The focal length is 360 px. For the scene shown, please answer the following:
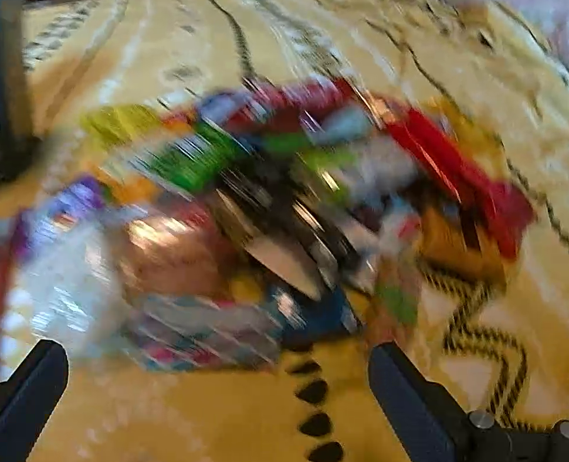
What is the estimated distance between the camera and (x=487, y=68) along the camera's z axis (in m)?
0.594

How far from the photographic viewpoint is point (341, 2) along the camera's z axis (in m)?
0.911

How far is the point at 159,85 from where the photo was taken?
1.327 feet

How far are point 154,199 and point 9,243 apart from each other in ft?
0.375

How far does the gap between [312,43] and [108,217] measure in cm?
54.2

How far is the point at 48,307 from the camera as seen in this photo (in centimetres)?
16.9

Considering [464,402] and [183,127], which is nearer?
[464,402]

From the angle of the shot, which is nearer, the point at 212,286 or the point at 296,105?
the point at 212,286

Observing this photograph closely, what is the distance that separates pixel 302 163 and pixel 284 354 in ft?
0.391

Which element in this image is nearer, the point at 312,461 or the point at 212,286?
the point at 312,461

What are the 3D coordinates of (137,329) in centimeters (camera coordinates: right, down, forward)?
(-7.6, 5.2, 17.2)

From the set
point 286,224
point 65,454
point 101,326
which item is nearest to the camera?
point 65,454

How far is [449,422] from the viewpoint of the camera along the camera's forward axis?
0.068 metres

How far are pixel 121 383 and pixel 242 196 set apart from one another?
0.128 metres

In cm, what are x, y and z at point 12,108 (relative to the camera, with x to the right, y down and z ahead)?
(-22.9, -11.1, 23.3)

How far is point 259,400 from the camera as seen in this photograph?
0.166 metres

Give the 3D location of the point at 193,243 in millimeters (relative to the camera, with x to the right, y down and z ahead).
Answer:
(-50, 7, 193)

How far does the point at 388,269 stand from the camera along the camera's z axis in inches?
8.56

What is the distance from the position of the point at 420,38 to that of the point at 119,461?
0.844 m

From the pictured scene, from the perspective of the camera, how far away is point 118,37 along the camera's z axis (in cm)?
55.1

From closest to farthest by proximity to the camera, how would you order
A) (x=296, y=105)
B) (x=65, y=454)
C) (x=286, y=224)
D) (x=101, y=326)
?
1. (x=65, y=454)
2. (x=101, y=326)
3. (x=286, y=224)
4. (x=296, y=105)

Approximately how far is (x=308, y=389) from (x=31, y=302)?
17.0 cm

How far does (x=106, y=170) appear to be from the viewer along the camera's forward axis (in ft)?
0.775
